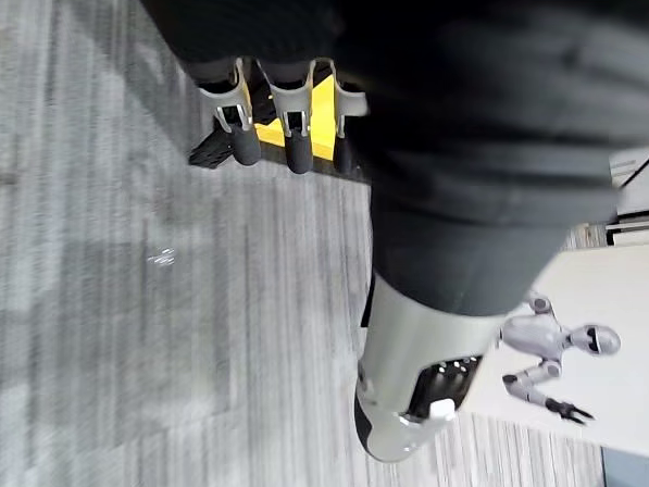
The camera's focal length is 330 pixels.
Does point <142, 478> fall at a range of less than 20 centimeters from the camera? True or false? -> False
Say whether point <451, 445> sits closer to the lens than point <396, 227> does. True or false? -> False
Estimate the depth separation of point <55, 96> relative to point <383, 244>. Report lengths in cm. -> Something like 44.0 centimeters.
